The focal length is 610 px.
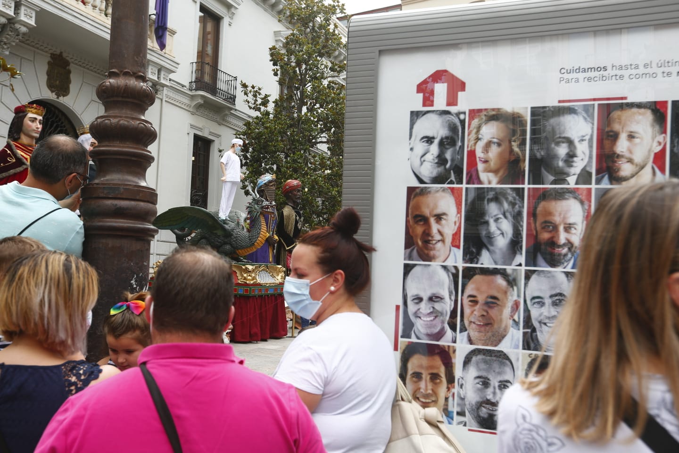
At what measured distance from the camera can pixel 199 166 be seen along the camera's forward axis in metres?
21.2

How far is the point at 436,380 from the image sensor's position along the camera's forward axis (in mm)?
3020

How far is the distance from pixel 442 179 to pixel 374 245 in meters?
0.48

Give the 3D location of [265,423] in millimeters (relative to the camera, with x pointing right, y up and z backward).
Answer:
(-184, -489, -1512)

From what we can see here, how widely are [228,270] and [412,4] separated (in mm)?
23796

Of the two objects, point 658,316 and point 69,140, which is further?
point 69,140

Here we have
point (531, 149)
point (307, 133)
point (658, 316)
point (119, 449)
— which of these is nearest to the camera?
point (658, 316)

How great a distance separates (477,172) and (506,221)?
0.28 meters

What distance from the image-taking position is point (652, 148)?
267cm

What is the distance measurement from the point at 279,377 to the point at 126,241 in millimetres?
1449

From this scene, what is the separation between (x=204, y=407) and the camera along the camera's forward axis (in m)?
1.46

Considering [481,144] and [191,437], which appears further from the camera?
[481,144]

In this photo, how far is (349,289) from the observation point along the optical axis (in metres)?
2.65

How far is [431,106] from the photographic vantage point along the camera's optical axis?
123 inches

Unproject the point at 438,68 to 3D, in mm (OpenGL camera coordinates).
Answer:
(501, 800, -3096)

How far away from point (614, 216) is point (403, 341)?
2046 mm

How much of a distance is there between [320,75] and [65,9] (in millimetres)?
8291

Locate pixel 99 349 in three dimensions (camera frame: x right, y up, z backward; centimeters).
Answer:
(-128, -65, -325)

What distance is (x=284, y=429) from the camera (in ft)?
5.05

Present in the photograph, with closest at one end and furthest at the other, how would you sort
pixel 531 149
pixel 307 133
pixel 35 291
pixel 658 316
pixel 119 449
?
pixel 658 316
pixel 119 449
pixel 35 291
pixel 531 149
pixel 307 133

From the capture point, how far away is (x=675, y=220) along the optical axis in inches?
43.1

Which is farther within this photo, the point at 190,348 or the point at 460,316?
the point at 460,316

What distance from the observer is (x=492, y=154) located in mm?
2971
